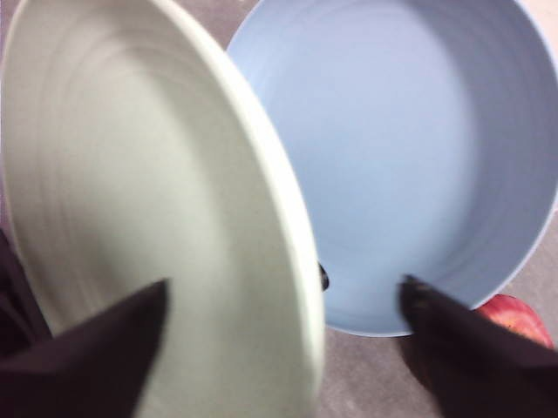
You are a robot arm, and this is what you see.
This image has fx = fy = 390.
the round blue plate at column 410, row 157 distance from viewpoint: 213 mm
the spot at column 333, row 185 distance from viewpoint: 240 mm
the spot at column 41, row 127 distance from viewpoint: 187 mm
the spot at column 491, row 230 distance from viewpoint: 185 mm
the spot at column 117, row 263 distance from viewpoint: 188 mm
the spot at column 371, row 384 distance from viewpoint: 264 mm
